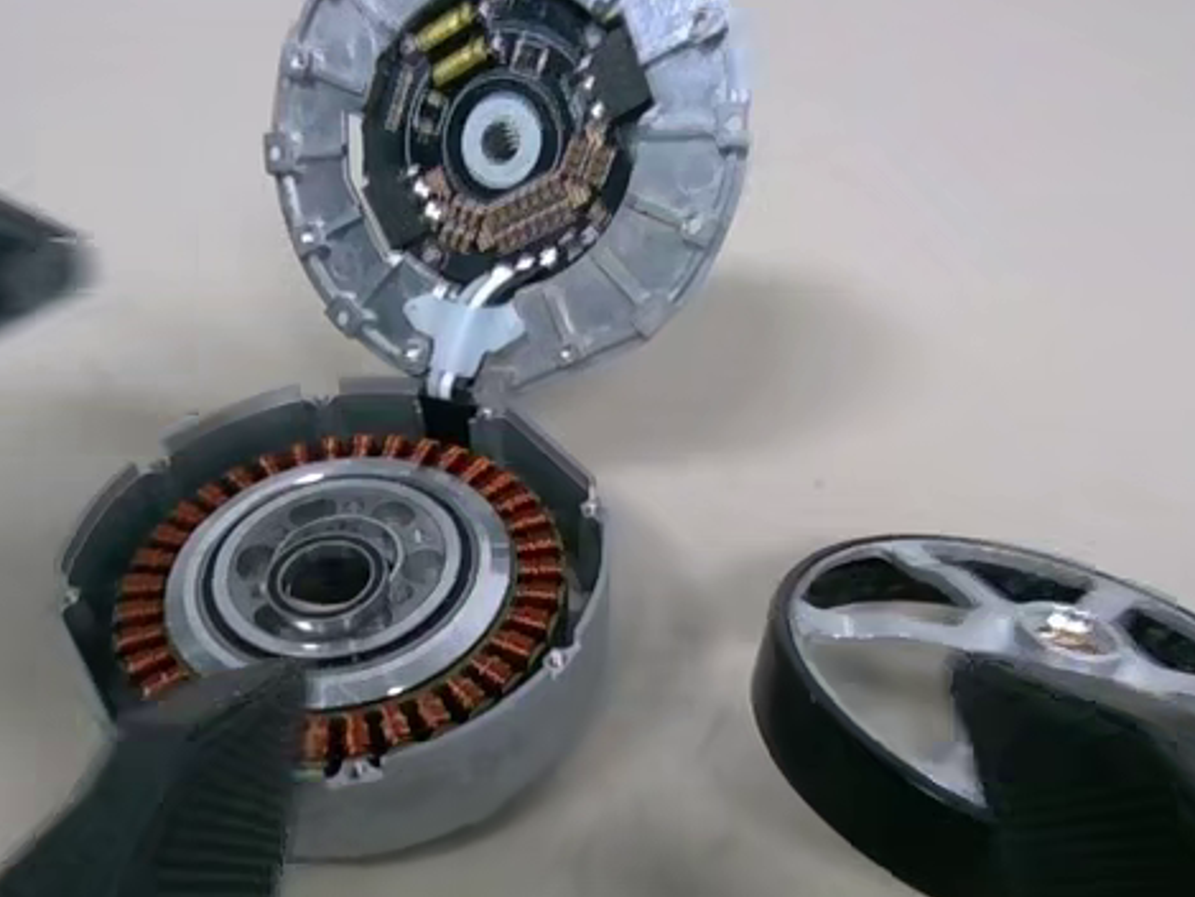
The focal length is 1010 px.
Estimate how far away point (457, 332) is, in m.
0.191
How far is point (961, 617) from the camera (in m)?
0.161
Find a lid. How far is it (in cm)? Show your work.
Pixel: (505, 159)
Opposite edges: (279, 182), (742, 182)
Apparent size = 742 - 279 = 463 px
Real size ~ 8.8 cm
Depth = focal length * real size / apparent size = 1010 * 8.8 / 463 = 19.2 cm
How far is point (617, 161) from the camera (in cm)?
17.9
